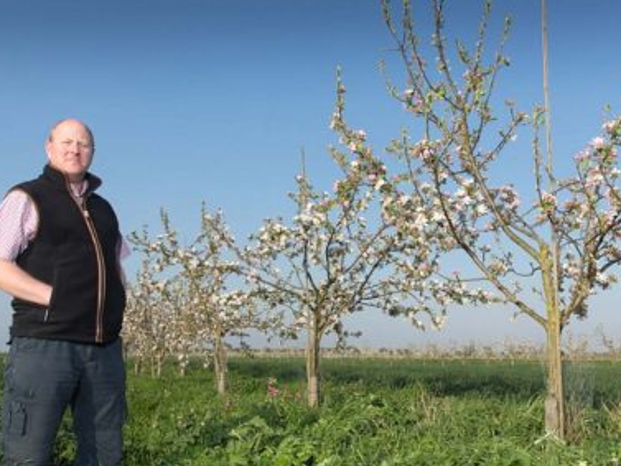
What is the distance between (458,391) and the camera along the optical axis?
14393 mm

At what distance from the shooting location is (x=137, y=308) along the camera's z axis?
99.4 ft

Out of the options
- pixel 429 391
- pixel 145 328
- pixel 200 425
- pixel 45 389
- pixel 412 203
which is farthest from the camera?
pixel 145 328

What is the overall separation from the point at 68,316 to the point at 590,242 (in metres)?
4.60

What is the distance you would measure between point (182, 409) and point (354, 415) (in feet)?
15.8

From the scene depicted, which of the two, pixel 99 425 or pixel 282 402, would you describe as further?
pixel 282 402

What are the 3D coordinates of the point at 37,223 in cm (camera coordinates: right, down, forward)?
(-171, -6, 487)

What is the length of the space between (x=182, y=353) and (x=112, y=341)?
1688 centimetres

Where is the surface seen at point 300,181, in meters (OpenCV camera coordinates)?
(-0.15, -0.80, 11.93)

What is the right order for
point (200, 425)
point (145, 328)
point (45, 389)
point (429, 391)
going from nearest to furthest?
point (45, 389), point (200, 425), point (429, 391), point (145, 328)

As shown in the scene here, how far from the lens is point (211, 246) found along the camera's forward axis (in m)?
14.0

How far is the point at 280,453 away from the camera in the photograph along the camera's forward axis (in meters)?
5.27

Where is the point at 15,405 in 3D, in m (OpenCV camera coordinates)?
(-1.83, 1.08, 4.80)

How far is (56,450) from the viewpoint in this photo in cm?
625

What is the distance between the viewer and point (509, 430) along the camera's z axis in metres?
7.53

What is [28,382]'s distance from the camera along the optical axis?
4782mm

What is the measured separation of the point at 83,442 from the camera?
516 cm

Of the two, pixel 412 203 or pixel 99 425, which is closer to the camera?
pixel 99 425

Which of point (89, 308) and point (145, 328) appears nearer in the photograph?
point (89, 308)

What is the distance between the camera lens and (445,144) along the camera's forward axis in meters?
7.55

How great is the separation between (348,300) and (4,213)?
7211 millimetres

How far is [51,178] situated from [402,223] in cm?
557

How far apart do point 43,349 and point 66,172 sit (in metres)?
1.15
